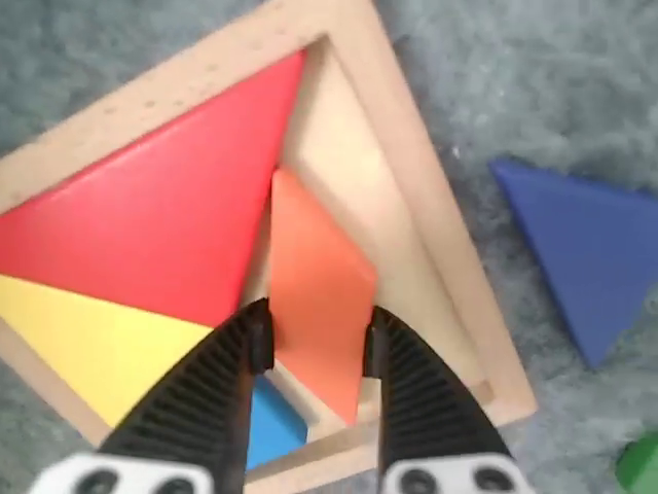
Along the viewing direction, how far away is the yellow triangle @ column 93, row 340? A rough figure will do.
I'd say 13cm.

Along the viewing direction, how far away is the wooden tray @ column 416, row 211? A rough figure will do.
I'd say 11cm.

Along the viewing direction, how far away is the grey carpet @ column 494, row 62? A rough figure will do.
I'd say 10cm.

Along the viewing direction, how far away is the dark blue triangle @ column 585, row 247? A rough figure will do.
I'd say 11cm.

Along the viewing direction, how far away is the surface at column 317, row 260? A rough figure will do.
I'd say 12cm.

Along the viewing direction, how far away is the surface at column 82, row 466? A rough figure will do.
I'd say 7cm.

